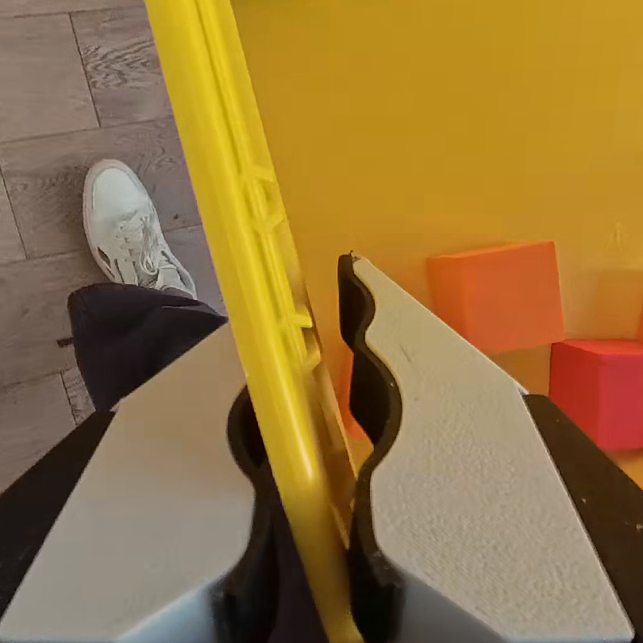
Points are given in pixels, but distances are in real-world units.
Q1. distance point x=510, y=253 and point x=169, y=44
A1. roughly 102 mm

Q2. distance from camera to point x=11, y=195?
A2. roughly 926 mm

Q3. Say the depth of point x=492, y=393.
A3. roughly 97 mm

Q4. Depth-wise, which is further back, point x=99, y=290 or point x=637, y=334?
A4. point x=99, y=290

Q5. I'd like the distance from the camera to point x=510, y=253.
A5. roughly 160 mm

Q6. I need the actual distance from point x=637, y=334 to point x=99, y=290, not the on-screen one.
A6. roughly 676 mm

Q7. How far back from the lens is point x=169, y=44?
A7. roughly 87 mm

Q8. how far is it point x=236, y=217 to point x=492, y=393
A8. roughly 46 mm

